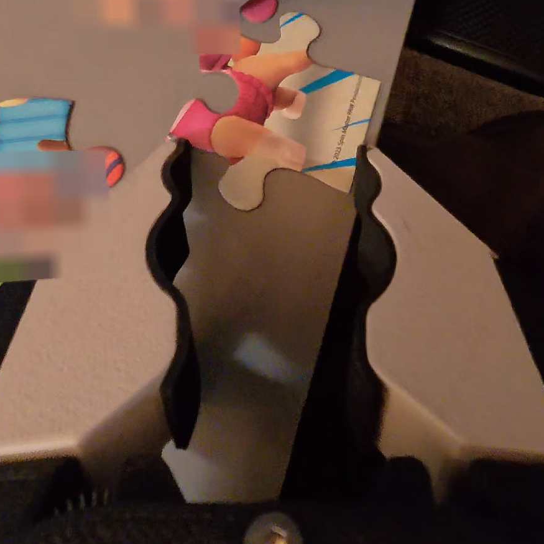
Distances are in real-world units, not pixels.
The spot at [480, 309] and the spot at [217, 491] sit about four inches from each other.
The spot at [183, 335] and the spot at [53, 68] sit about five inches from each other.
The spot at [498, 102] and the spot at [434, 120] sit about five inches from each other.
From the viewpoint of this photo, the spot at [441, 122] is thirty-four inches away.
Between the spot at [480, 309] and the spot at [53, 68], the greater distance from the camera belongs to the spot at [53, 68].
